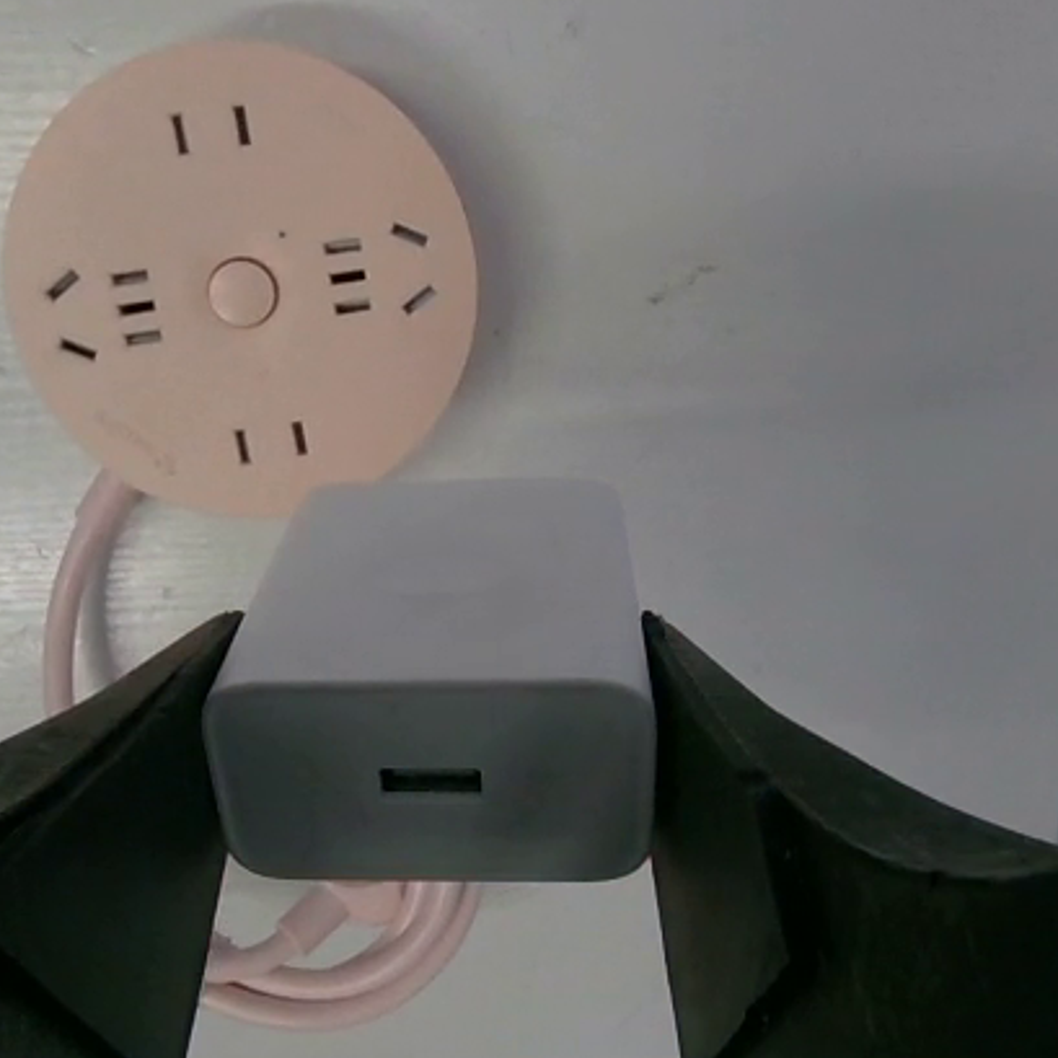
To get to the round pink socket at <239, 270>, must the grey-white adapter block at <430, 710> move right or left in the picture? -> left
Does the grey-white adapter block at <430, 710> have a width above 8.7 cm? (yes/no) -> no
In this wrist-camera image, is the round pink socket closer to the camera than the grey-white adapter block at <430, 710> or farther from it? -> farther
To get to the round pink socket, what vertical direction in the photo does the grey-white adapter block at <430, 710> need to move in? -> up
